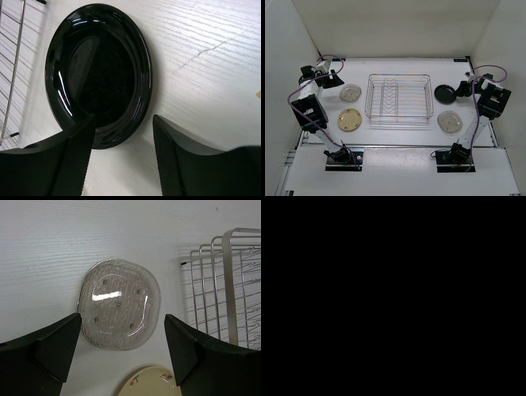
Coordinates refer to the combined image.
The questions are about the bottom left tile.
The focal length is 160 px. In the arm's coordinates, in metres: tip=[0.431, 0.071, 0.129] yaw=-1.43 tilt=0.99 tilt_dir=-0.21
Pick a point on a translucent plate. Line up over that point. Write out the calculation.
Translucent plate: at (117, 304)
Spot straight below the gripper: (91, 311)
Error right in the image: about 0.046 m
Error up in the image: about 0.011 m
Image right, in the arm's axes = (cos(yaw), sin(yaw)) = (cos(-1.43), sin(-1.43)) = (0.140, -0.990)
Image up, in the arm's axes = (-sin(yaw), cos(yaw)) = (0.990, 0.140)
Move = error right * image right + error up * image up = 0.046 * (0.140, -0.990) + 0.011 * (0.990, 0.140) = (0.017, -0.044) m
Goal = tip + move = (0.431, 0.071) + (0.017, -0.044) = (0.448, 0.027) m
Distance to move = sqrt(0.017^2 + (-0.044)^2) = 0.047 m
Already lined up (within 0.02 m)? 0.047 >= 0.02, so no
